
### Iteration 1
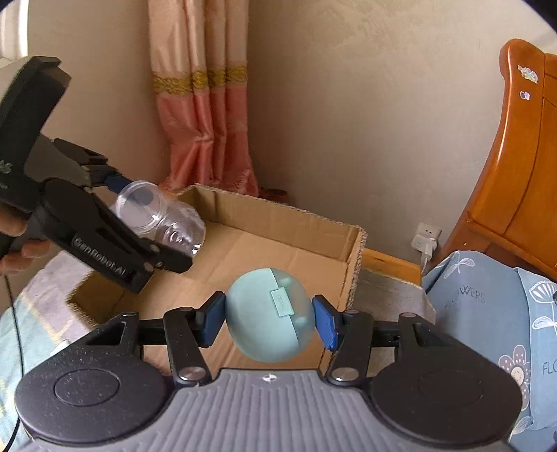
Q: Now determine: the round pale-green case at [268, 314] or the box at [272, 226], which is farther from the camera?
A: the box
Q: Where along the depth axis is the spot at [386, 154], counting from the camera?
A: 72.8 centimetres
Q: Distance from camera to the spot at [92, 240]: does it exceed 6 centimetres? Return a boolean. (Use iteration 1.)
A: true

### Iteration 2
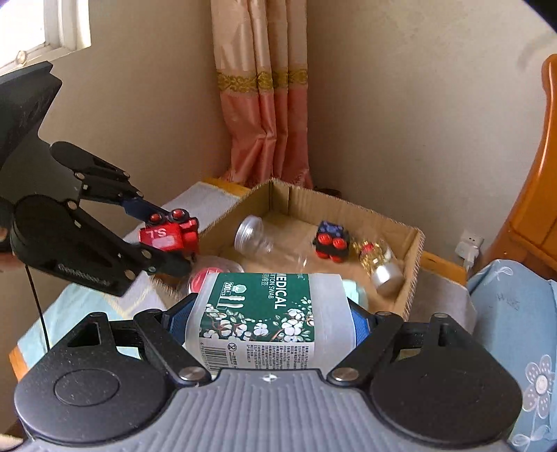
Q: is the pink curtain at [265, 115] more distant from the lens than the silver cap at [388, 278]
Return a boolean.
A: true
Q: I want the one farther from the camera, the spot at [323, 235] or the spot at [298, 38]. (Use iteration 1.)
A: the spot at [298, 38]
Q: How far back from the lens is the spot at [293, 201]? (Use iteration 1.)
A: 101.2 centimetres
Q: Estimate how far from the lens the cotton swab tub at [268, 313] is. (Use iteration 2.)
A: 10.4 centimetres
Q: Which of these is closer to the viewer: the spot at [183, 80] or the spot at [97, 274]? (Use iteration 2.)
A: the spot at [97, 274]
